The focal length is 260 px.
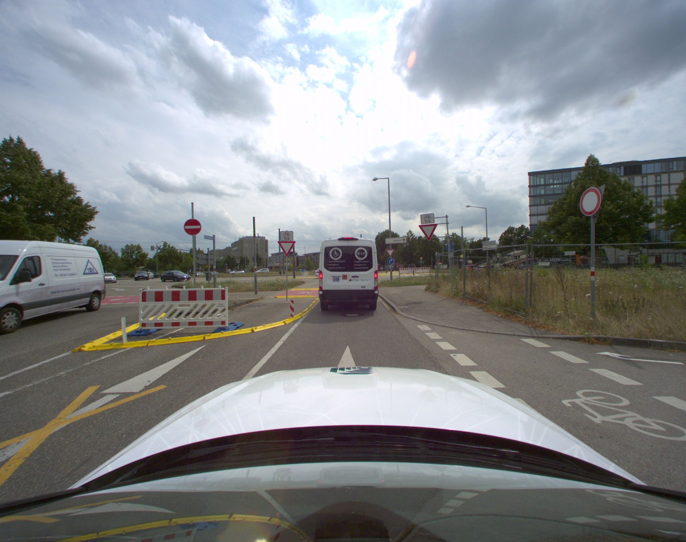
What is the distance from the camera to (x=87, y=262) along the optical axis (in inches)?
398

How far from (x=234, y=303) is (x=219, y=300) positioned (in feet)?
14.7

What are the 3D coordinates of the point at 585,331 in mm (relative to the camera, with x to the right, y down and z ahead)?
(4772, 1230, 5159)

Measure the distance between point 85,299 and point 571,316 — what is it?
1580cm

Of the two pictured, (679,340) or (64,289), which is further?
(64,289)

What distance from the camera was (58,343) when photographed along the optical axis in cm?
557

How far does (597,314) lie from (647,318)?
751mm

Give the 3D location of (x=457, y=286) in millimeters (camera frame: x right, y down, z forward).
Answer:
(4503, 693, 10550)

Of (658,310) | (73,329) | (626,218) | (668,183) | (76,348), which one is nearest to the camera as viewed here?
(76,348)

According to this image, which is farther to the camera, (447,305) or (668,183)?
(668,183)

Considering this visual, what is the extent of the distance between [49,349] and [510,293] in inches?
439

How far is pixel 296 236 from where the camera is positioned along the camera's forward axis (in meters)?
12.1

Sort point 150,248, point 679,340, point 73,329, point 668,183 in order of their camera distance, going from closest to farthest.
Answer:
point 679,340 → point 73,329 → point 150,248 → point 668,183

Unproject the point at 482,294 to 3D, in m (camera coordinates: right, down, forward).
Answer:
(4.66, 0.86, 8.92)

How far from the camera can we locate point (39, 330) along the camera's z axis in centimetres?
699

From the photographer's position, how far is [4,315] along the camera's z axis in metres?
6.60

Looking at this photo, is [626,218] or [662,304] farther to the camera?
[626,218]

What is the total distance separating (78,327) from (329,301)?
7106mm

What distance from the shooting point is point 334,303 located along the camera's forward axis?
9053 mm

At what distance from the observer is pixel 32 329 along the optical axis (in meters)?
7.10

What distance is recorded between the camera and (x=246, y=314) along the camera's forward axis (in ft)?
28.7

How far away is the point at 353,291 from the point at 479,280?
180 inches

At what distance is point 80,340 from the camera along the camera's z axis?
5746mm
